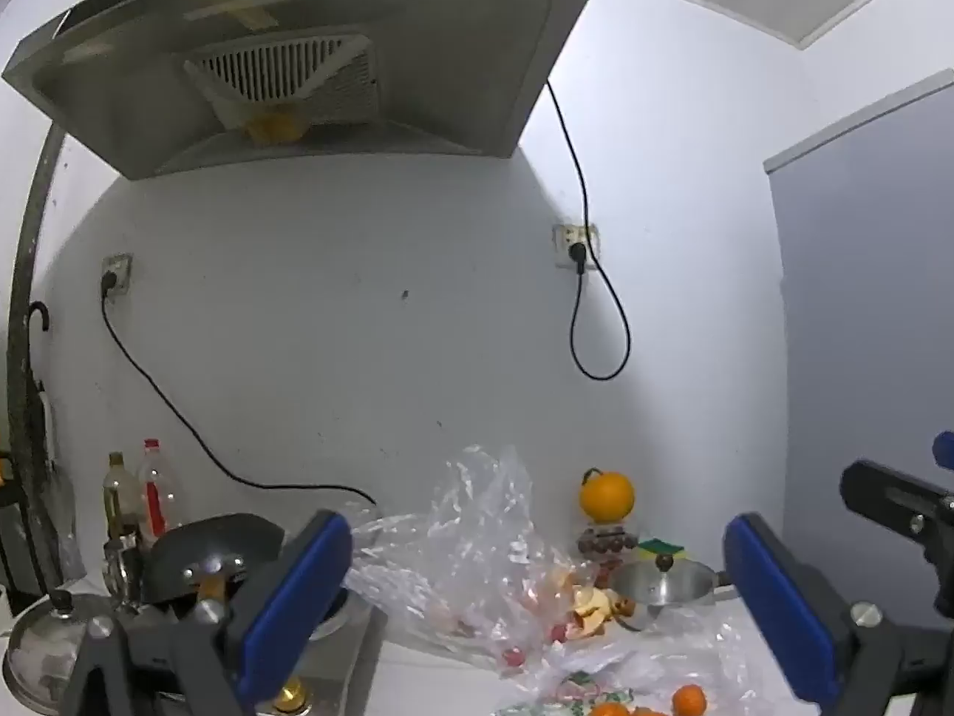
Excluding the object nearer the left edge of the view, which one remains, the range hood or the large orange at <608, 494>?
Answer: the large orange
If the picture were rotated 90 degrees to the left, would the range hood sit below or above the large orange at <608, 494>?
Answer: below
To stretch a string straight from the camera to one object, which needs the shorter string, the large orange at <608, 494> or the range hood?
Answer: the range hood
